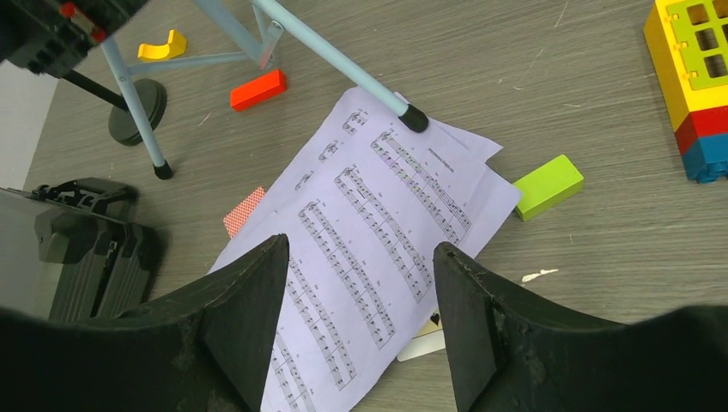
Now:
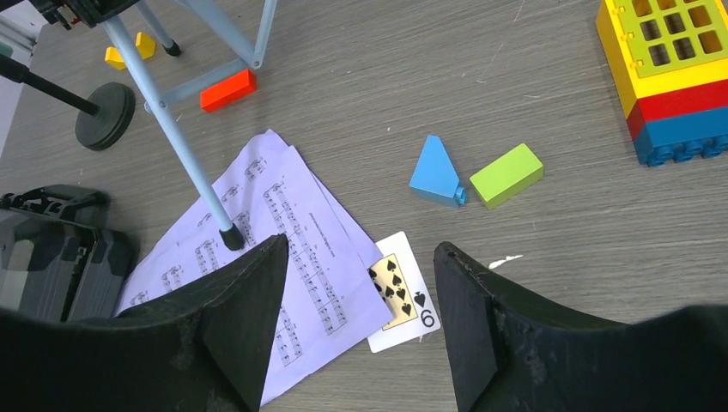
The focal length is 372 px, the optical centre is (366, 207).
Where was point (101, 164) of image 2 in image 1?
[131, 159]
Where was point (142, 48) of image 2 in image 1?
[174, 45]
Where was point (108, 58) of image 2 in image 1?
[141, 55]
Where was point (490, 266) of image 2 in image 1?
[523, 278]
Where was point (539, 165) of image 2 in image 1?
[580, 177]
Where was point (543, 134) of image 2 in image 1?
[583, 145]
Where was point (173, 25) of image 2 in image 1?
[205, 22]
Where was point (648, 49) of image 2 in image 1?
[703, 59]
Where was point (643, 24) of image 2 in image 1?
[698, 33]
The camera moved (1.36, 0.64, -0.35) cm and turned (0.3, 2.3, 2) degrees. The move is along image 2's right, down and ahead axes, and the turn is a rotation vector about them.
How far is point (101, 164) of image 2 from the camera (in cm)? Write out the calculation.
Same point in image 1: (131, 159)
Lens distortion: small
With the camera's turn undone = (131, 159) rotated by (-0.3, -2.3, -2) degrees = (108, 168)
Disparity in x = 108 - 101 = 7 px, too small to triangulate
Depth ≈ 53.3 cm
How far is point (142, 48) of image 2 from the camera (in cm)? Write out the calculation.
Same point in image 1: (174, 45)
Lens distortion: small
With the camera's turn undone = (174, 45) rotated by (-0.3, -2.3, -2) degrees = (149, 51)
Disparity in x = 149 - 142 = 7 px, too small to triangulate
Depth ≈ 55.2 cm
